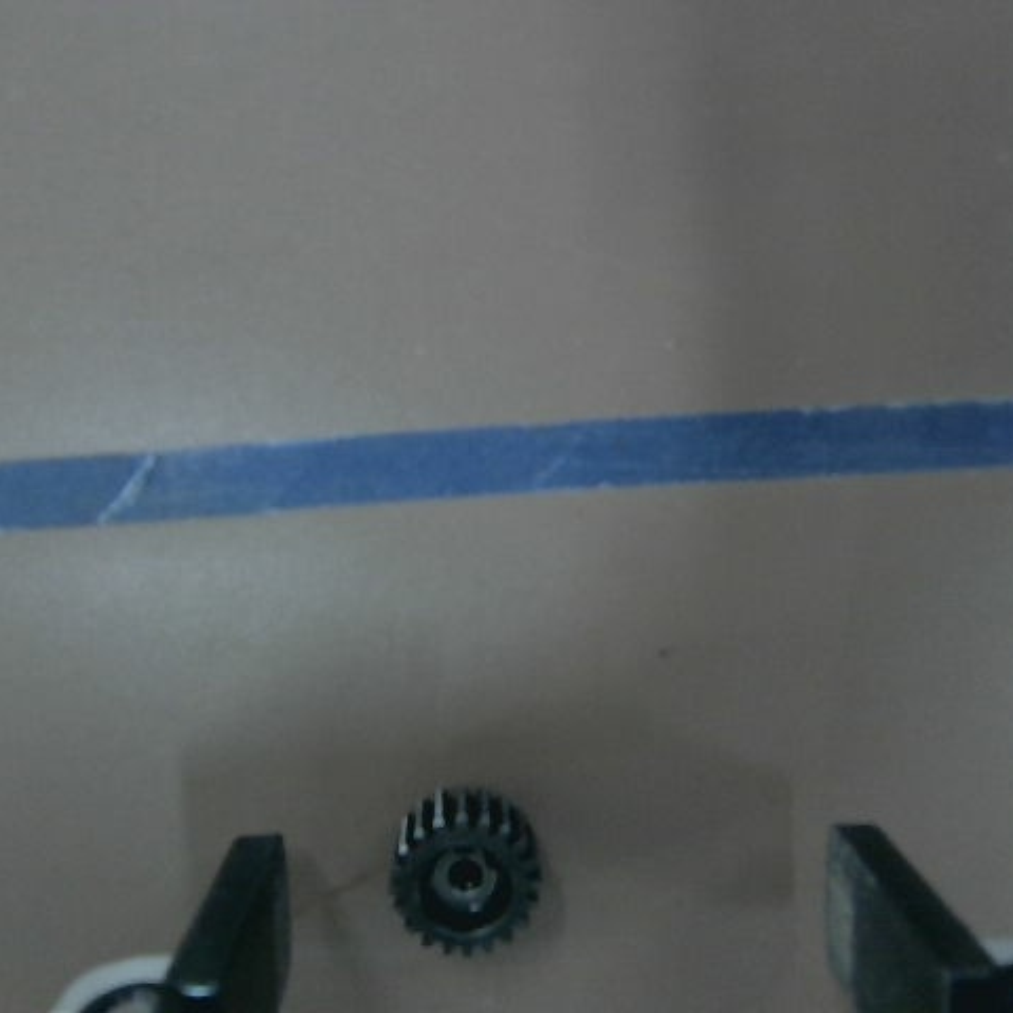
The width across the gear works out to 2.2cm.
